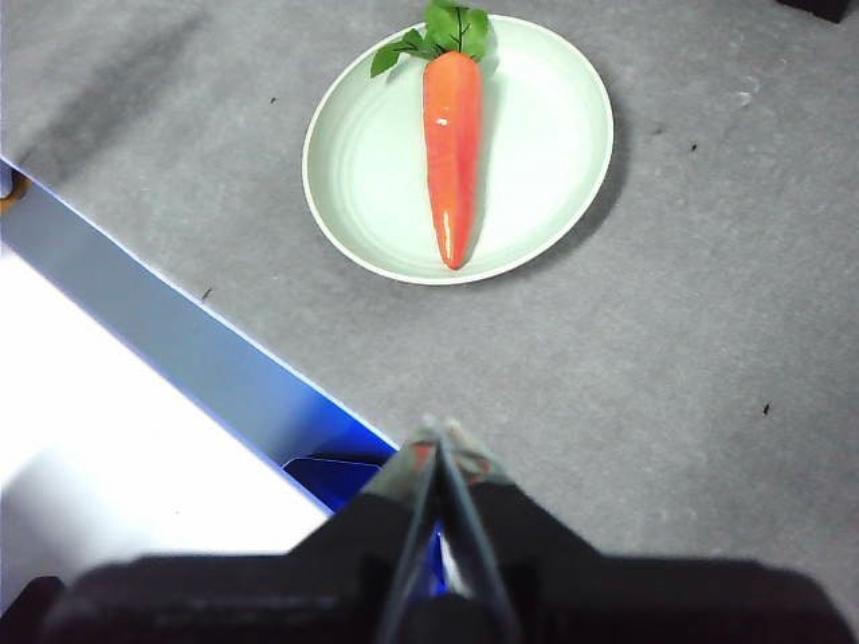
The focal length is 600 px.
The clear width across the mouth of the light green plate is 0.190 meters.
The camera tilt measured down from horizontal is 68°.
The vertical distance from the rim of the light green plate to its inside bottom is 0.024 meters.
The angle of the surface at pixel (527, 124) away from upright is 88°.
